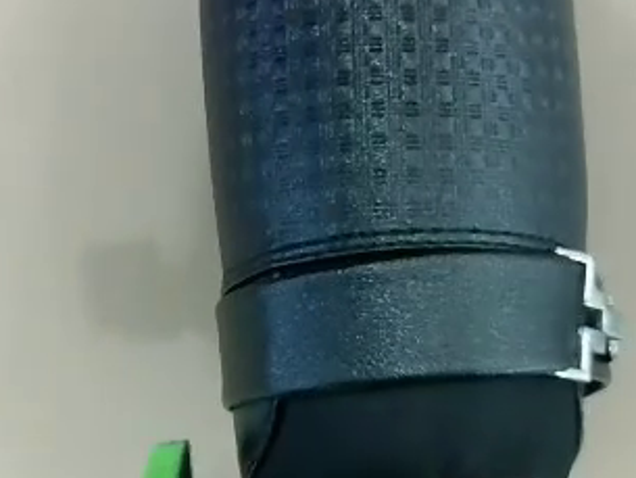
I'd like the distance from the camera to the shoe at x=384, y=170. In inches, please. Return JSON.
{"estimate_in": 5.1}
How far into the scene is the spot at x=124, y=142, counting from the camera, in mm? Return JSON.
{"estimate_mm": 198}
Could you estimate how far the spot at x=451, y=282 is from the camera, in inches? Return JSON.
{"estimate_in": 5.0}
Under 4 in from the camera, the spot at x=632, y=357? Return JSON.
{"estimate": false}
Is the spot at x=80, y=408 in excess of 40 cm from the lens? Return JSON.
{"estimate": false}
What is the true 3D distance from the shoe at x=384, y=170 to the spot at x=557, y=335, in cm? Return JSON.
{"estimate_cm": 4.4}
